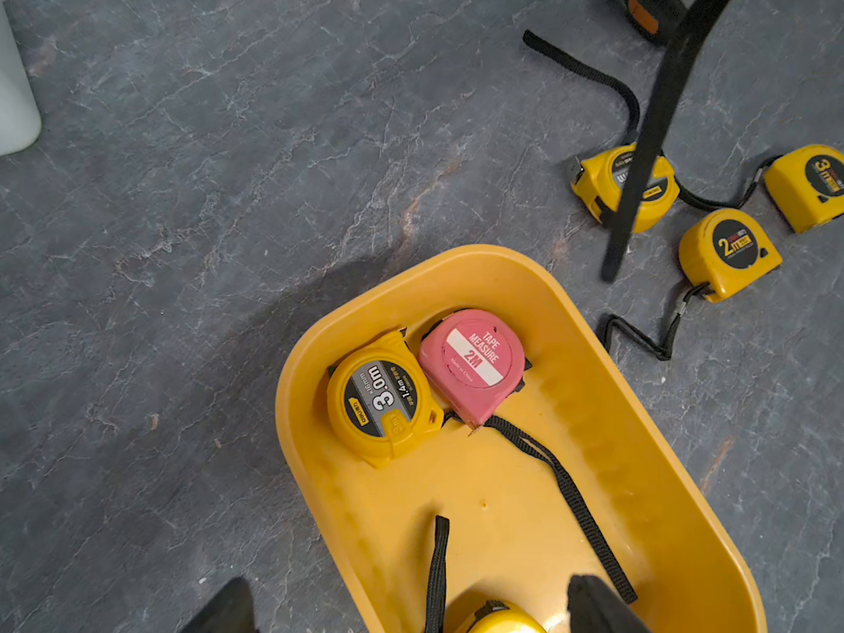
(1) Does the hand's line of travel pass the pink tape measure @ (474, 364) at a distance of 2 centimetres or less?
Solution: No.
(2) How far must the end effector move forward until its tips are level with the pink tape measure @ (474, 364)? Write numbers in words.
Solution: Sixteen centimetres.
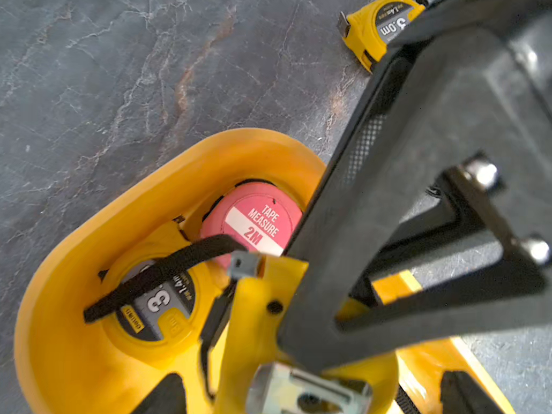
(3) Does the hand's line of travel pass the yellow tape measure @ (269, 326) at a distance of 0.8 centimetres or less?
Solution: No.
